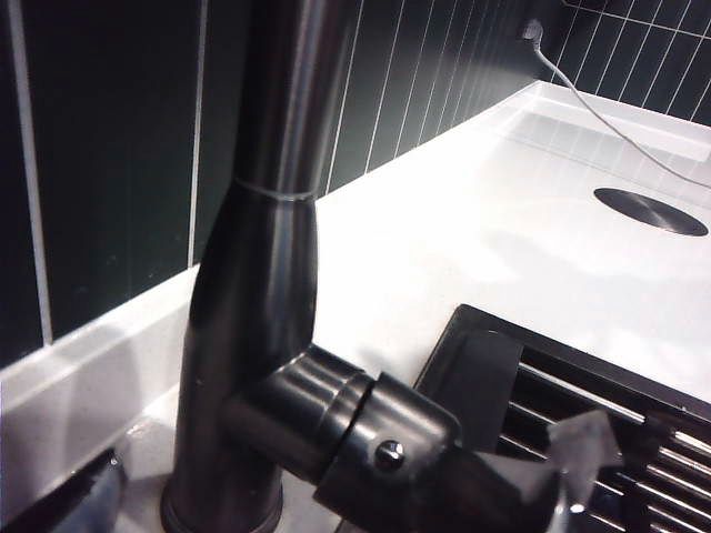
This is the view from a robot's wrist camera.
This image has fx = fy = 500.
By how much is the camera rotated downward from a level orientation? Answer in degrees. 29°
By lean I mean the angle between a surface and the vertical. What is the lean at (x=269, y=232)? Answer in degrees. 12°
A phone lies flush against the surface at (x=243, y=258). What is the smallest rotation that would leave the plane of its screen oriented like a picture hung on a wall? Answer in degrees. 13°
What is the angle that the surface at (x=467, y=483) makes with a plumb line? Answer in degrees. 61°
